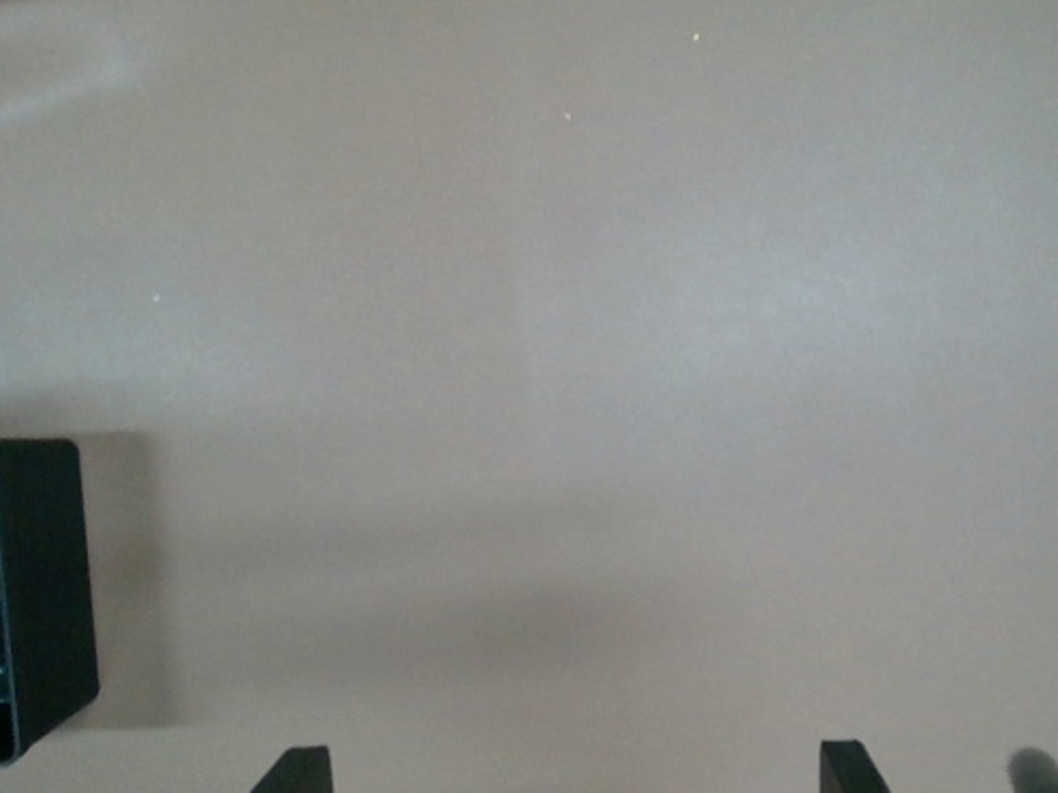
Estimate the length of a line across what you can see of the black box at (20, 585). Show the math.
Real span ≈ 22.8 cm
Edge pixels: (20, 441), (20, 755)
Span in pixels = 755 − 441 = 314 px
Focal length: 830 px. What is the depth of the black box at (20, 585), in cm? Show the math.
Distance from the camera = focal length × real span / span in pixels = 830 × 22.8 / 314 = 60.3 cm
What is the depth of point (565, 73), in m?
0.635
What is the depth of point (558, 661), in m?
0.678
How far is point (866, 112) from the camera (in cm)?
62.9
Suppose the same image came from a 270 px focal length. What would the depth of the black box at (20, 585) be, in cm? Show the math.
Distance from the camera = focal length × real span / span in pixels = 270 × 22.8 / 314 = 19.6 cm
